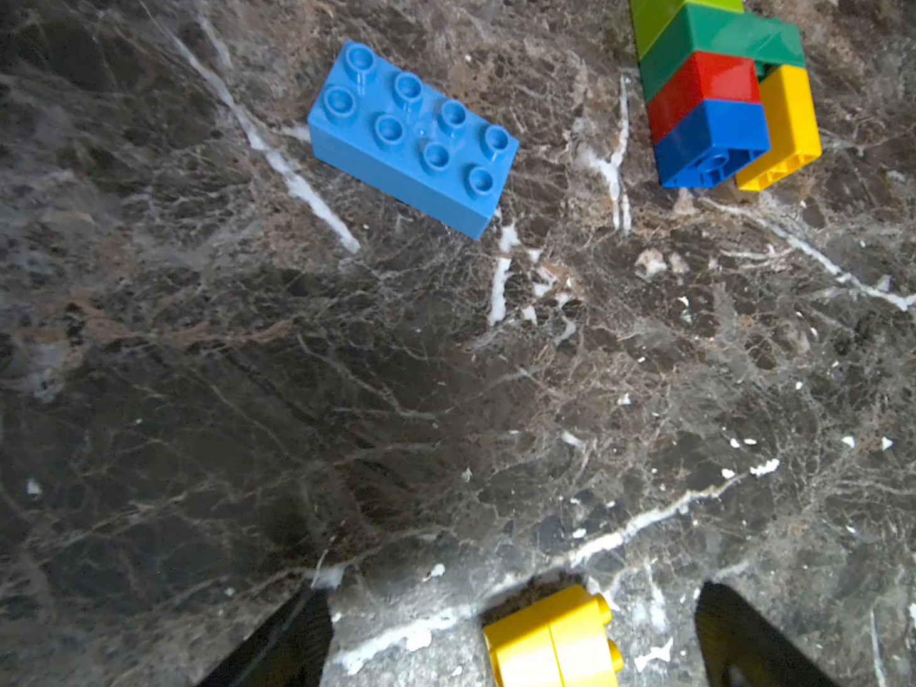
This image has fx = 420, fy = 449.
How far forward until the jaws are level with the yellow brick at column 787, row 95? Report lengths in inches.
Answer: About 5.9 in along the axis.
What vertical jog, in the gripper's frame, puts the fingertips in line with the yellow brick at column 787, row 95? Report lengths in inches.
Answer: In gripper coordinates, the vertical correction needed to align with the yellow brick at column 787, row 95 is 4.1 in up.
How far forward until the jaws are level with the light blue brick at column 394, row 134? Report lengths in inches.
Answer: About 3.6 in along the axis.
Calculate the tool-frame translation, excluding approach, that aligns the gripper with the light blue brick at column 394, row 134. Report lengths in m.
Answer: The sideways and vertical offset from the gripper's axis to the light blue brick at column 394, row 134 is 0.037 m left and 0.089 m up.
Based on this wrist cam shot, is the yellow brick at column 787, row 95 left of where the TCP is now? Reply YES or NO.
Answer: NO.
